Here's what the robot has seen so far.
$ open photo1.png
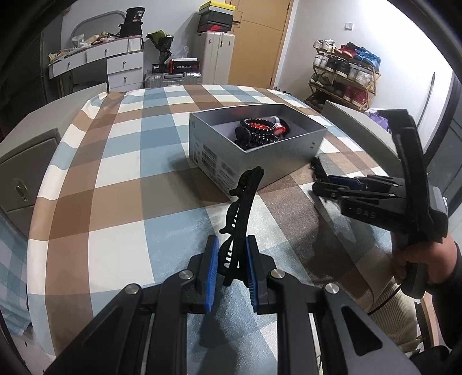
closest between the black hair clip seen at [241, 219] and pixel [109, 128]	black hair clip seen at [241, 219]
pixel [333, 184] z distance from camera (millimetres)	190
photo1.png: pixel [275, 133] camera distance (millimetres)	237
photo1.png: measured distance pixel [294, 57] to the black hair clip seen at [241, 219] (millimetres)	2593
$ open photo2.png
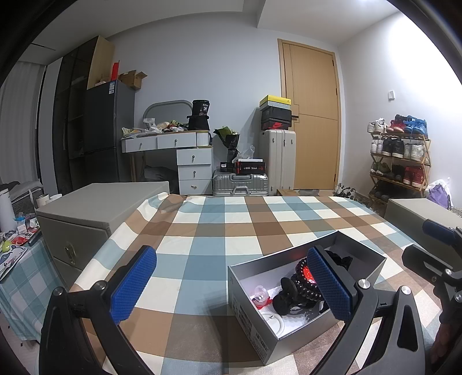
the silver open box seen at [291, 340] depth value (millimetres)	98
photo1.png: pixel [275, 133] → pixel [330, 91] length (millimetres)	1594
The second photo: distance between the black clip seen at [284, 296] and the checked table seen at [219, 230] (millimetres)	227
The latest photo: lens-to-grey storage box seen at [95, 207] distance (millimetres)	363
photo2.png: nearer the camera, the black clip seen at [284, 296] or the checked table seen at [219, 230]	black clip
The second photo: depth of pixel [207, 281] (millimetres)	230
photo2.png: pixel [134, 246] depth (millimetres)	299
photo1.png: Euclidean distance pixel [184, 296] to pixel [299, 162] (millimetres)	228
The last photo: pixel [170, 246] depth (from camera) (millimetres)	312
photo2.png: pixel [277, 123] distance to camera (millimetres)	1659
